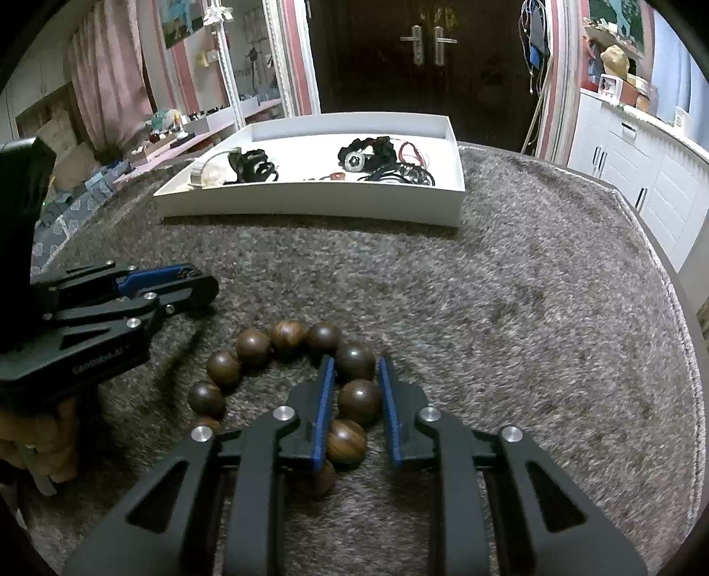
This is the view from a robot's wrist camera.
1. Work out which of the surface at (455,445) and the smooth white tray at pixel (310,206) is closer to the camera.
surface at (455,445)
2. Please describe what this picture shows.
Gripper jaws are positioned around a string of dark brown beads on a grey textured surface, with a white tray of small items behind it and a furnished room in the background.
3. What's the as-the-crow-flies distance from the smooth white tray at pixel (310,206) to the surface at (282,348) in inches? Number only.
5.0
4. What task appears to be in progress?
Picking up a string of beads.
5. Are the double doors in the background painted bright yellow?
No, the doors are dark brown.
6. From the camera's point of view, which is nearer: the surface at (416,181) or the surface at (177,142)?
surface at (416,181)
